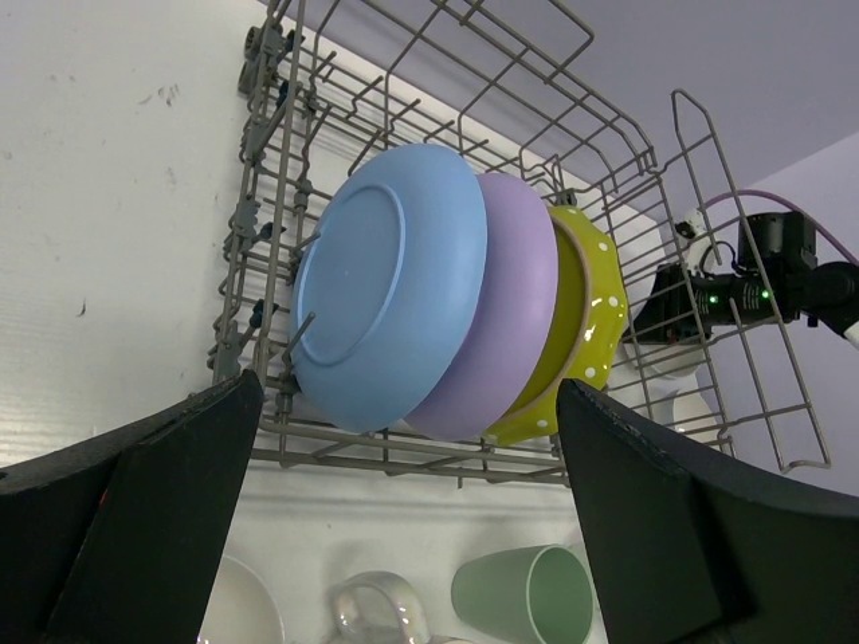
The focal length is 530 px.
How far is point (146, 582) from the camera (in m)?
0.092
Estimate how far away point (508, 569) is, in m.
0.413
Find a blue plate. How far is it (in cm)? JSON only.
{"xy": [389, 281], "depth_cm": 29.8}
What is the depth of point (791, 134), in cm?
80.3
